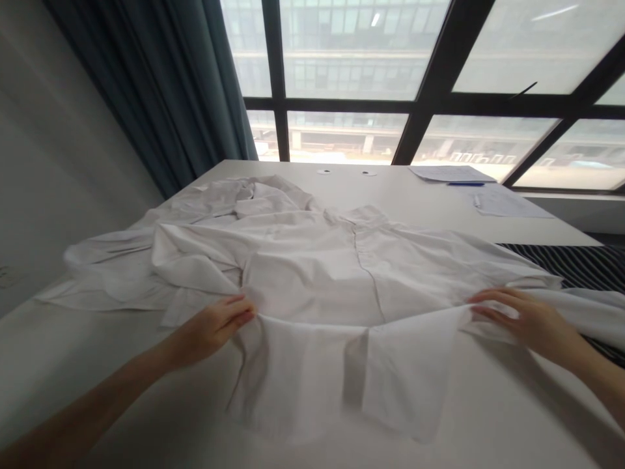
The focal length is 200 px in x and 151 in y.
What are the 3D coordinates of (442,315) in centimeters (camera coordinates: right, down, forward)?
(17.9, 14.8, 28.1)

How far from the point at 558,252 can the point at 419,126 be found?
1.15 m

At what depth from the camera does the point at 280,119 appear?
119.1cm

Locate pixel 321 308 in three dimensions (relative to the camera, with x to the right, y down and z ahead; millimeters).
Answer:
(16, 170, 351)

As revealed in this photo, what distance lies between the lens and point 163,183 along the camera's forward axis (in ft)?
4.37

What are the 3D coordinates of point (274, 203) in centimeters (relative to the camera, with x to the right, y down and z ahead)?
(-10.3, -11.2, 55.6)

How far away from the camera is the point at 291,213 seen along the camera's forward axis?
0.50 m

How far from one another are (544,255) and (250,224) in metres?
0.66

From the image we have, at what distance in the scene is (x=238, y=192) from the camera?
62.1cm

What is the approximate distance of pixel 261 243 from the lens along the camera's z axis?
1.284 ft

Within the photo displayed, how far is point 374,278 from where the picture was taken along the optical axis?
0.34 metres

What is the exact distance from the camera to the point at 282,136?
4.200 feet

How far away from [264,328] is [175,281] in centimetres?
20.4

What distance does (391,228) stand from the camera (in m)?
0.54

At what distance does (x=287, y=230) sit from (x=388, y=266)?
239 millimetres

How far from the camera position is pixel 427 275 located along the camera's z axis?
410 millimetres

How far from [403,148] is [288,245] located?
131.5cm

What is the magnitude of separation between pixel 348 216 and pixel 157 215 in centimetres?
53.1
